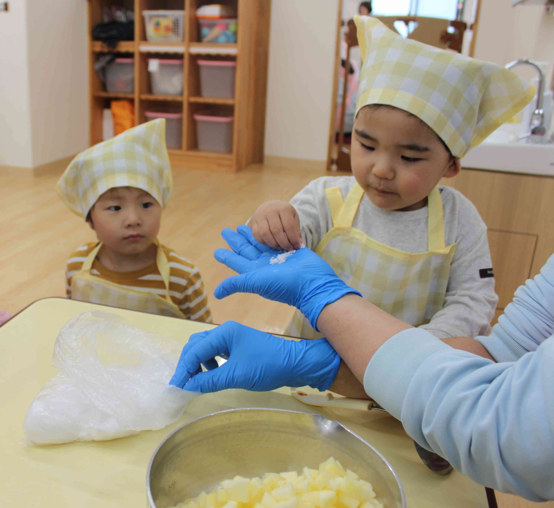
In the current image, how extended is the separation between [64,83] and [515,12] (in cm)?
366

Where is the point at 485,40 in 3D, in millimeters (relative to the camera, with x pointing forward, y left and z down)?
(4215, -1750, -1792)

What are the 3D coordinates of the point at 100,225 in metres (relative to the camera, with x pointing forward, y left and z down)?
(1.37, 0.48, -0.08)

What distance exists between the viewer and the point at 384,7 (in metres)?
6.01

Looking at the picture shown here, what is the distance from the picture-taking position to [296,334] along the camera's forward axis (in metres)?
1.15

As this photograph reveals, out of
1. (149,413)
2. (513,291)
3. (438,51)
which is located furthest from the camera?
(513,291)

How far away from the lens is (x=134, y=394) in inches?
23.8

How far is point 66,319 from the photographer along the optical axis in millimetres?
827

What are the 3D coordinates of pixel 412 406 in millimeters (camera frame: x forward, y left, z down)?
(488, -132, 148)

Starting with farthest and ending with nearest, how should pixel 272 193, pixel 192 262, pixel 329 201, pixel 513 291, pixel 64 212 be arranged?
pixel 272 193, pixel 64 212, pixel 192 262, pixel 513 291, pixel 329 201

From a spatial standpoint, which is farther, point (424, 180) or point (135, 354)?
point (424, 180)

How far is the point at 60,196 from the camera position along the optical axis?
147 centimetres

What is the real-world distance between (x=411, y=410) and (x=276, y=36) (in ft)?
14.8

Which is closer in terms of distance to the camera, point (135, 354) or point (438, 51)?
point (135, 354)

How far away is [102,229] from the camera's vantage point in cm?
136

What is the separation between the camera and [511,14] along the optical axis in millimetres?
4082

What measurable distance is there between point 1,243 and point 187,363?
2.32m

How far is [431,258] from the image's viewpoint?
100 centimetres

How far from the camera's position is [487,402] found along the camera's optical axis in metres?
0.45

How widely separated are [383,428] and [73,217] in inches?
108

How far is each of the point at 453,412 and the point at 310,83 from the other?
14.5 ft

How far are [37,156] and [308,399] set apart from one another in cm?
370

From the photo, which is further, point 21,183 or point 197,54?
point 197,54
